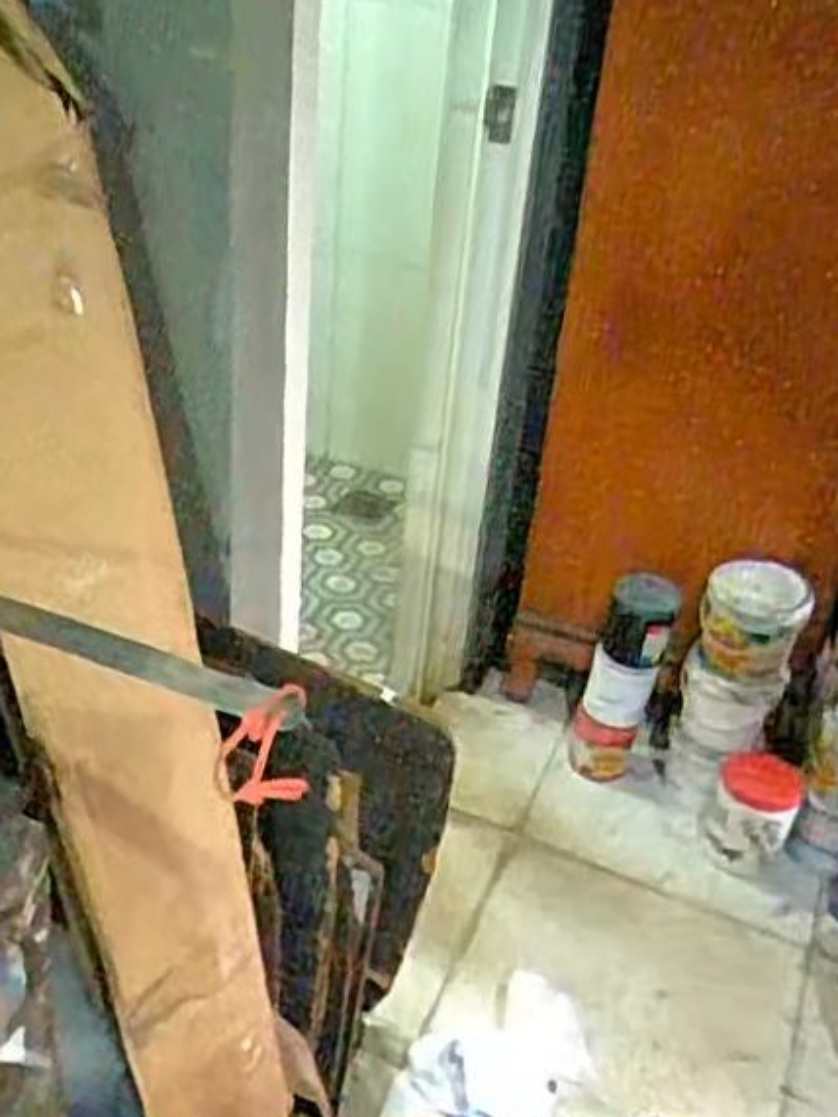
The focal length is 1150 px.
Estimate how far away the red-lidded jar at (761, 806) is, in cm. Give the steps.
Edges: (756, 750), (756, 862)
Actual span ≈ 15.6 cm
Apparent span = 862 - 750 = 112 px
Depth = focal length × actual span / apparent span = 1150 × 15.6 / 112 = 160.2 cm
